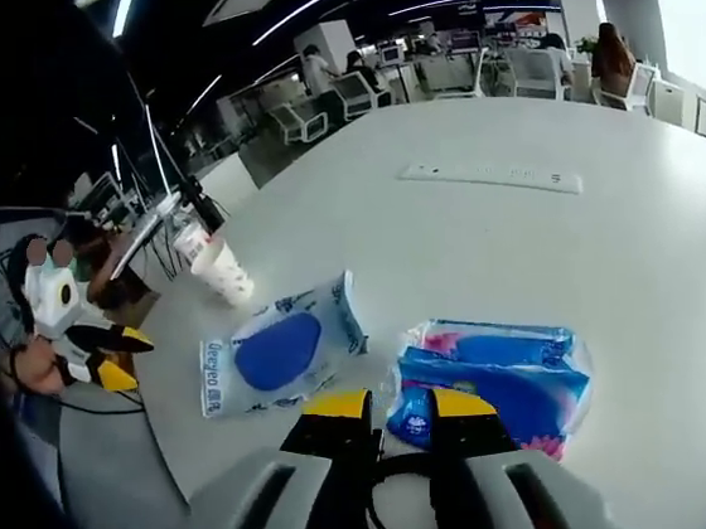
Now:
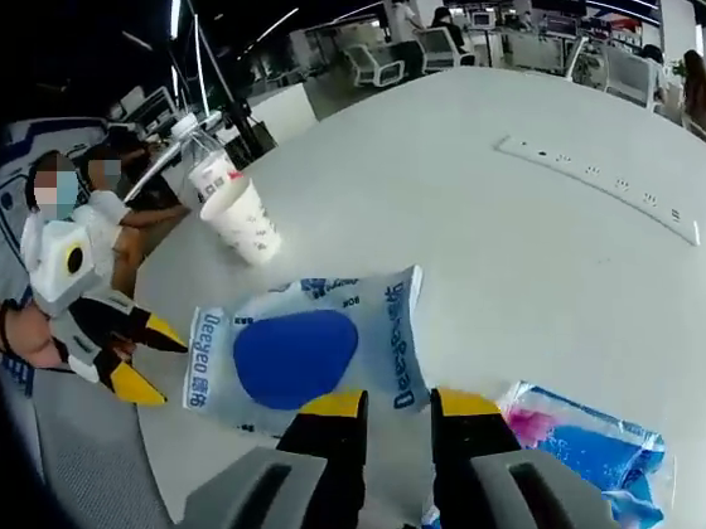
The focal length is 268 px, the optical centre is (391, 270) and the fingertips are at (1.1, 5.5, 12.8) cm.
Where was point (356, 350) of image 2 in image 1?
[320, 334]
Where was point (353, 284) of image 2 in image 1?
[310, 293]
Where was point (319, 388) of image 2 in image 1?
[299, 367]
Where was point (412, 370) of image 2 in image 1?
[356, 331]
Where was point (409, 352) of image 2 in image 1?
[353, 322]
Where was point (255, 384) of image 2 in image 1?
[255, 378]
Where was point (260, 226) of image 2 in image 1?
[237, 273]
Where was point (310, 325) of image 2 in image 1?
[286, 328]
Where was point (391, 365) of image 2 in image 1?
[344, 334]
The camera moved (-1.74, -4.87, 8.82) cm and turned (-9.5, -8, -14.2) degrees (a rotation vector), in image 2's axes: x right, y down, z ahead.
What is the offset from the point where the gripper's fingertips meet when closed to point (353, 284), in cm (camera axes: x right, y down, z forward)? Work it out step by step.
Same point in image 1: (310, 293)
Lens distortion: small
With the camera's turn undone = (310, 293) rotated by (9.5, 8, 14.2) degrees = (351, 233)
Parallax in y = 233 - 284 = -51 px
Pixels from centre = 233 - 270 = -37 px
Depth = (focal length * move down - pixels from centre * move ahead) / parallax = (268 * (-4.87) - (-37) * 8.82) / (-51) = (-1305.16 - (-326.34)) / (-51) = -978.82 / (-51) = 19.2 cm
Right of the camera = (x - centre x) * depth / focal length = (353 - 391) * 19.2 / 268 = -2.7 cm
Down from the camera = (y - centre y) * depth / focal length = (284 - 270) * 19.2 / 268 = 1.0 cm
Offset = (right, down, depth) - fingertips = (-2.7, 1.0, 19.2) - (1.1, 5.5, 12.8) = (-3.8, -4.5, 6.4) cm
Is that point where the fingertips would close? no
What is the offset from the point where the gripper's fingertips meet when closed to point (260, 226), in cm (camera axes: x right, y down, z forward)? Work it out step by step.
Same point in image 1: (237, 273)
Lens distortion: too large to triangulate
Depth ~ 23.4 cm
Right of the camera ~ -12.6 cm
Down from the camera ~ -4.3 cm
Offset = (right, down, depth) - fingertips = (-12.6, -4.3, 23.4) - (1.1, 5.5, 12.8) = (-13.7, -9.8, 10.6) cm
Is that point where the fingertips would close? no
